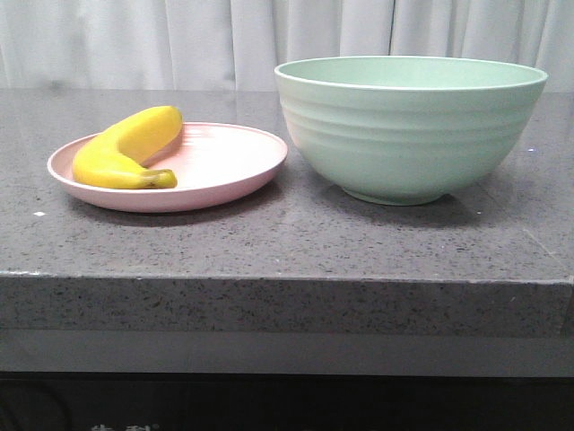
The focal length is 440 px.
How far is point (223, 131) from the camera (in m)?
0.468
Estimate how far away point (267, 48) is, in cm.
80.4
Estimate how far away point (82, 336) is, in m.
0.294
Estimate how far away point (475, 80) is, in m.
0.393
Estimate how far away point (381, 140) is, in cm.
27.4
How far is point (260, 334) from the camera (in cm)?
29.3
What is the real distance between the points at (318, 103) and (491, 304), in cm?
16.0
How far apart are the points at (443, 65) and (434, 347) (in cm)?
26.3
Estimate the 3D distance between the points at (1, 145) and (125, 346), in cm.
77.4
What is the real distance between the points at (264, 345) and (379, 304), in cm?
8.6
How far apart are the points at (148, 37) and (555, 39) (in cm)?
73.7
